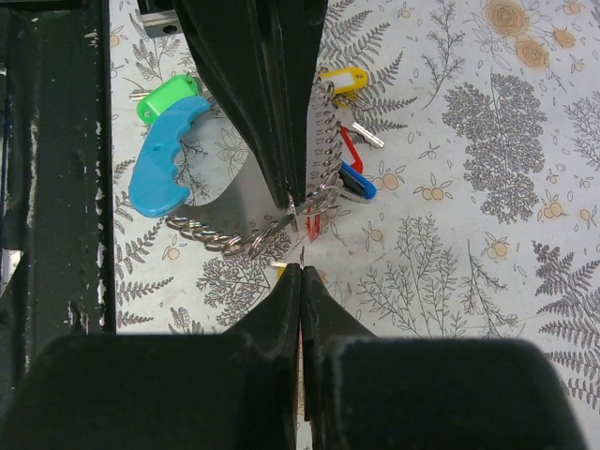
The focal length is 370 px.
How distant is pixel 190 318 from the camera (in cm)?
23.4

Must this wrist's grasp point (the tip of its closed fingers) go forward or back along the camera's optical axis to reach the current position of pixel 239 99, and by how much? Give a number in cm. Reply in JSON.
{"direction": "back", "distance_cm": 2.5}

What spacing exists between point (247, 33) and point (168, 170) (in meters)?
0.118

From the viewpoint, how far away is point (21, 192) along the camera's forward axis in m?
0.241

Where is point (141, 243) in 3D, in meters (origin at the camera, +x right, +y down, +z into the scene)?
(-0.108, 0.009, 0.242)

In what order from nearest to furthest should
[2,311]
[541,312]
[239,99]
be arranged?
[239,99], [2,311], [541,312]

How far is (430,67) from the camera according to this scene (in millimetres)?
300

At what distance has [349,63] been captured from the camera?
0.962ft

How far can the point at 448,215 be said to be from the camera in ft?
0.884

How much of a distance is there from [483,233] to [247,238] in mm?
183

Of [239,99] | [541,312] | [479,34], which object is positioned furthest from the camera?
[479,34]

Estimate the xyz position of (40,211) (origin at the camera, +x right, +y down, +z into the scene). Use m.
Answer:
(-0.174, -0.012, 0.240)

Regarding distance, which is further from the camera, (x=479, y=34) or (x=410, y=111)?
(x=479, y=34)

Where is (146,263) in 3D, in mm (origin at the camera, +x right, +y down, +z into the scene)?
(-103, 23, 240)

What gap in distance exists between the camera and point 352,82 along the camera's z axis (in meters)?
0.276

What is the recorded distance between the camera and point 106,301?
0.232 m

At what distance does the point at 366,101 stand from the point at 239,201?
6.03 inches

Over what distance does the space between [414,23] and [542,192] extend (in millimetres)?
174

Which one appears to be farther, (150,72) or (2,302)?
(150,72)

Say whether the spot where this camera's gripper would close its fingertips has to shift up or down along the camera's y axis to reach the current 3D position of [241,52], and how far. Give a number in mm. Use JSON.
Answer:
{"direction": "up", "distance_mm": 74}

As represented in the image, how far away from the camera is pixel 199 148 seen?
0.861 feet

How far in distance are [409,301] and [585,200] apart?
0.553 ft

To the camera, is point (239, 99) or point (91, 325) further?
point (91, 325)

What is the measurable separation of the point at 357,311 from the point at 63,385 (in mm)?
226

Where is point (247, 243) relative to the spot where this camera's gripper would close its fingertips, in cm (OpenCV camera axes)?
(-2.6, -1.2, 2.9)

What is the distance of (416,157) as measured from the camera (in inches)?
10.97

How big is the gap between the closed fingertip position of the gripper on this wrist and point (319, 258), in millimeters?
104
